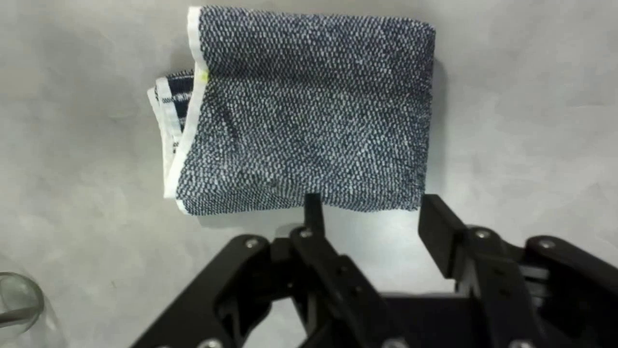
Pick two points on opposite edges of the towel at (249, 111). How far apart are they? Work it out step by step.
Actual span ≈ 23.5 cm
Edges: (152, 107), (429, 121)
Span in pixels = sqrt((429 - 152)^2 + (121 - 107)^2) = 277 px
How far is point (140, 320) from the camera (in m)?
0.414
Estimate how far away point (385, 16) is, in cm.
29.5
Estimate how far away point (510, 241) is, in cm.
32.5
